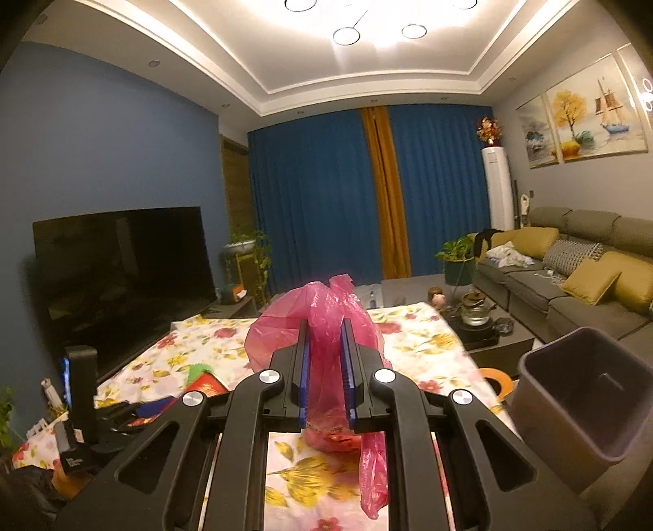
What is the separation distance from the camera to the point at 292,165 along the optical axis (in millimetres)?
3223

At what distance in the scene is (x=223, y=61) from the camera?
1.580m

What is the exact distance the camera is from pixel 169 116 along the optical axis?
1593 millimetres

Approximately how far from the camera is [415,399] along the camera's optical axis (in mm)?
63

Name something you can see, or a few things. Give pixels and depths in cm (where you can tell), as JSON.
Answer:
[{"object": "gray bin", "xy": [587, 392]}, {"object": "bunched pink plastic bag", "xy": [322, 310], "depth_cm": 11.7}]

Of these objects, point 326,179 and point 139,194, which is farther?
point 326,179

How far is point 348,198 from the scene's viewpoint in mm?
3200

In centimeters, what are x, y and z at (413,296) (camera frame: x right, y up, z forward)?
(57.8, -19.4, 158.1)

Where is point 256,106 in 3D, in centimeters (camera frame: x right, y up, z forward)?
(-83.7, 197.4, 257.2)

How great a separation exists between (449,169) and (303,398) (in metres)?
3.527

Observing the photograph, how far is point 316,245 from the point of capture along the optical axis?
3372mm

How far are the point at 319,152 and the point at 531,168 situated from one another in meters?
2.786

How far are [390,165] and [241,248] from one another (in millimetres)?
2121

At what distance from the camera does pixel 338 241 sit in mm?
3321

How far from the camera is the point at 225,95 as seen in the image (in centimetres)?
198.4

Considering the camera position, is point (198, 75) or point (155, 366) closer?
point (155, 366)

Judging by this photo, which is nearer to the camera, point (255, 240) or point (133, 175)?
point (133, 175)

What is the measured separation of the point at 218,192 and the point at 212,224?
0.413 meters
